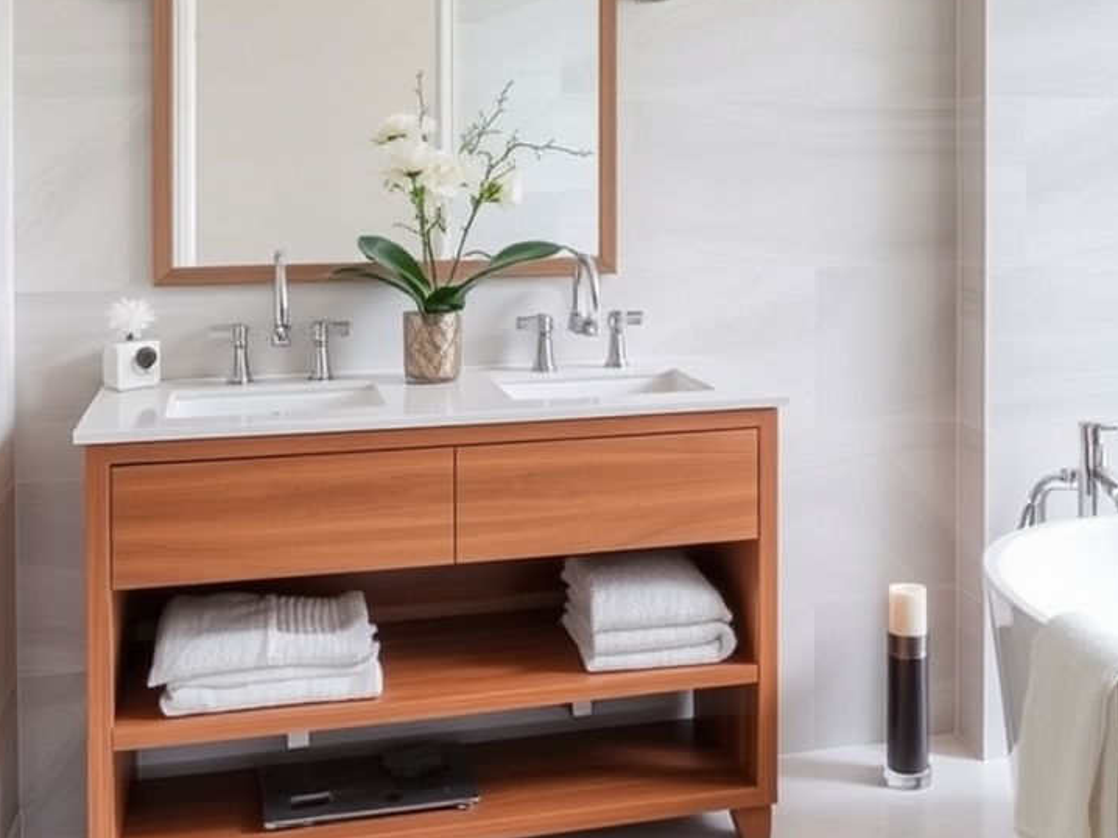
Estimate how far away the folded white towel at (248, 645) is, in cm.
262.1
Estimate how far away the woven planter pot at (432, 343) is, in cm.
294.1
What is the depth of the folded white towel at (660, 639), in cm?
281.1
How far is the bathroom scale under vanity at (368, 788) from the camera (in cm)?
281.4
